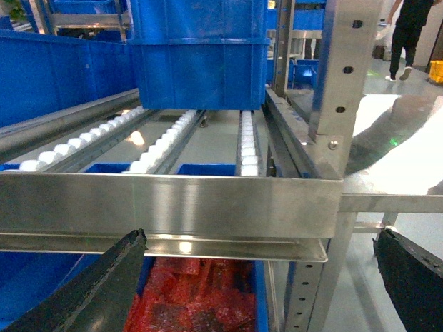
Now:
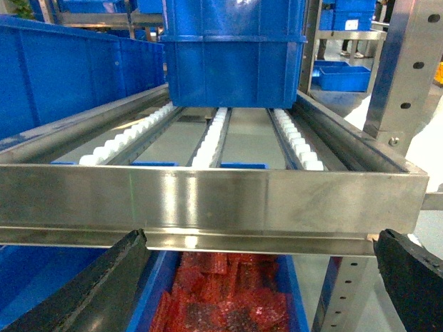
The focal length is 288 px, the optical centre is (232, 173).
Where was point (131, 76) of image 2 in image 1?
[104, 78]
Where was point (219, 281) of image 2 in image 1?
[191, 282]
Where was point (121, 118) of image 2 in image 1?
[88, 121]
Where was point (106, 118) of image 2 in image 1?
[68, 122]
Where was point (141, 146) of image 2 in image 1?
[98, 150]
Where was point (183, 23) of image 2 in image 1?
[148, 26]
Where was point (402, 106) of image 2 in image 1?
[337, 110]
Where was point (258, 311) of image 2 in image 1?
[224, 312]
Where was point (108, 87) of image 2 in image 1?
[76, 90]
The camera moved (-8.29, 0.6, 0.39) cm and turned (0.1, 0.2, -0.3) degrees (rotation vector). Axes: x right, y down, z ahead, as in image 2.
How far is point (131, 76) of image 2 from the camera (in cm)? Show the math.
Same point in image 1: (104, 78)
Lens distortion: small
Without the rotation = (104, 78) rotated by (-0.1, -0.2, 0.3) degrees = (103, 78)
Disparity in x = 103 − 131 = -28 px
Pixels from centre = 103 − 232 = -129 px
Depth = (focal length × move right − pixels from centre × move ahead) ÷ disparity = (288 × (-8.29) − (-129) × 0.39) ÷ (-28) = (-2387.52 − (-50.31)) ÷ (-28) = -2337.21 ÷ (-28) = 83.5 cm
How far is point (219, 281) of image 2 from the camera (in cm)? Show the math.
Same point in image 1: (191, 282)
Lens distortion: small
Without the rotation = (191, 282) rotated by (-0.1, -0.2, 0.3) degrees = (189, 282)
Disparity in x = 189 − 219 = -30 px
Pixels from centre = 189 − 232 = -43 px
Depth = (focal length × move right − pixels from centre × move ahead) ÷ disparity = (288 × (-8.29) − (-43) × 0.39) ÷ (-30) = (-2387.52 − (-16.77)) ÷ (-30) = -2370.75 ÷ (-30) = 79.0 cm
